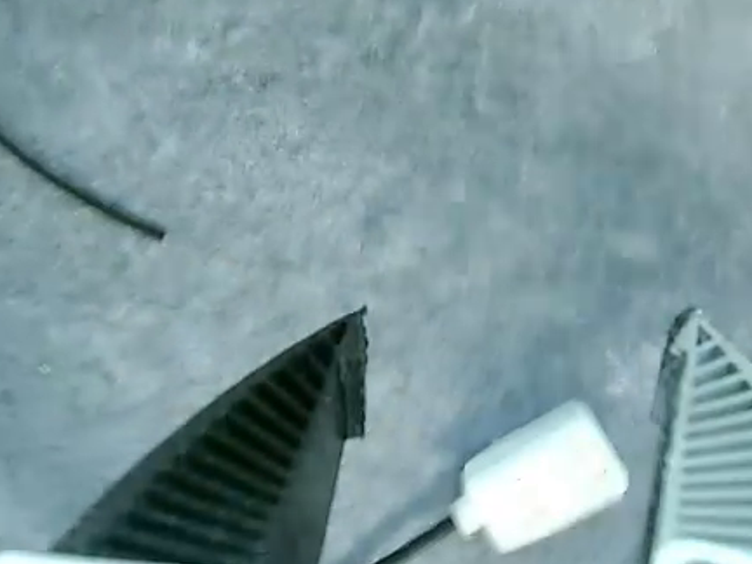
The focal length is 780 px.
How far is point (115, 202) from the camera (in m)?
0.290
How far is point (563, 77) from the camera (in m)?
0.258
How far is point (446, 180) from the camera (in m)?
0.266
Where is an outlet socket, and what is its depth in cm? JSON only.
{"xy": [540, 474], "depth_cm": 25.0}
